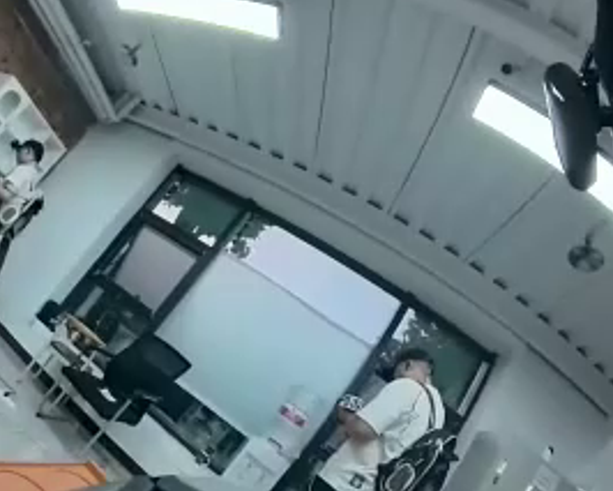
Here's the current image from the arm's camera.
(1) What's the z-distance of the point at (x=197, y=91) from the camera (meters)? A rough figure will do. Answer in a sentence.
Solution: From the viewpoint of this photo, the point at (x=197, y=91) is 3.78 m away.
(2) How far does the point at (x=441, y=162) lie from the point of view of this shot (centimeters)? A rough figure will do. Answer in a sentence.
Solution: The camera is separated from the point at (x=441, y=162) by 312 cm.
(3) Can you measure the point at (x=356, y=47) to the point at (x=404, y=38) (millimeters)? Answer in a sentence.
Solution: The vector from the point at (x=356, y=47) to the point at (x=404, y=38) has a length of 373 mm.
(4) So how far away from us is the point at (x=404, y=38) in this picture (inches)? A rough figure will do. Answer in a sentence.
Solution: The camera is separated from the point at (x=404, y=38) by 96 in.
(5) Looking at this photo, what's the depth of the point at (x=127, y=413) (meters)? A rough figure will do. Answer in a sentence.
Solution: In this image, the depth of the point at (x=127, y=413) is roughly 2.20 m.
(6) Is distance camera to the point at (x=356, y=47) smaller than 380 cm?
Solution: Yes.
